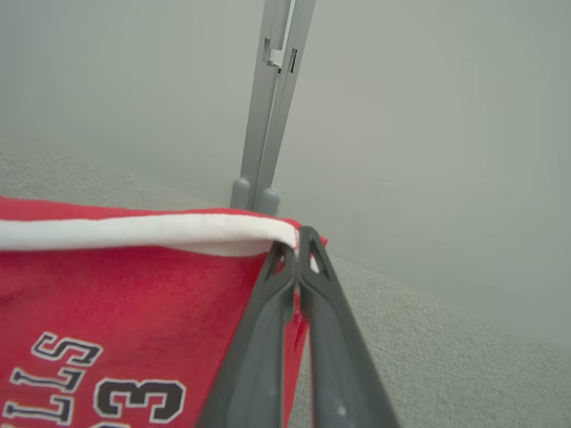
How far is point 499,64 to point 203,69? Measure in inches.
Answer:
Approximately 18.5 inches.
Estimate the camera's range to point 483,308. Measure in inches.
Answer:
Approximately 22.7 inches.
is point 414,329 closer than 4.6 inches to the camera
Return a boolean.
Answer:
False
